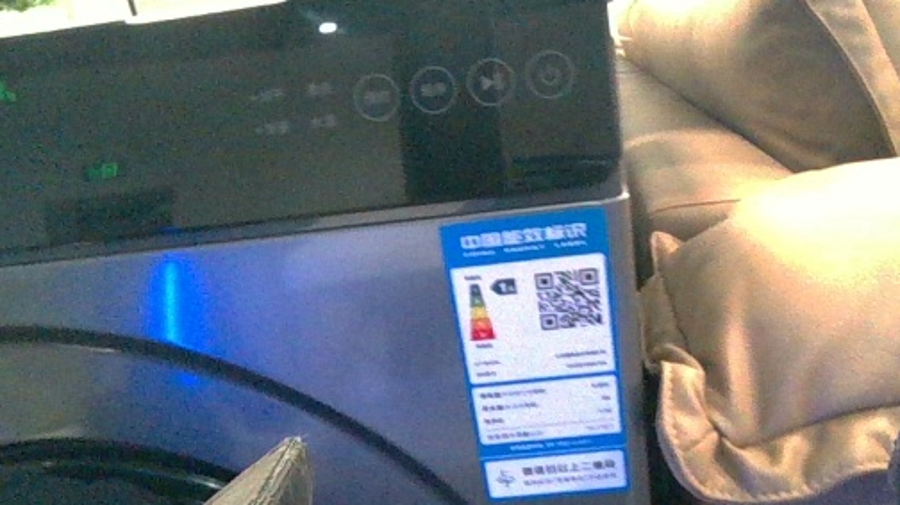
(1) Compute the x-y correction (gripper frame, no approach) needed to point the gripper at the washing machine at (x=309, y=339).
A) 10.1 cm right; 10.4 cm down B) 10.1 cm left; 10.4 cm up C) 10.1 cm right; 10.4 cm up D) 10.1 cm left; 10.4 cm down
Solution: D
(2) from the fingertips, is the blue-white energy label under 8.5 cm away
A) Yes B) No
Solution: B
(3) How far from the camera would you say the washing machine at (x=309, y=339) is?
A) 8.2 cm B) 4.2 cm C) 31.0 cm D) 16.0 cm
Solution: C
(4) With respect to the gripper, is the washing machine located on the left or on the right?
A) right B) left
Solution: B
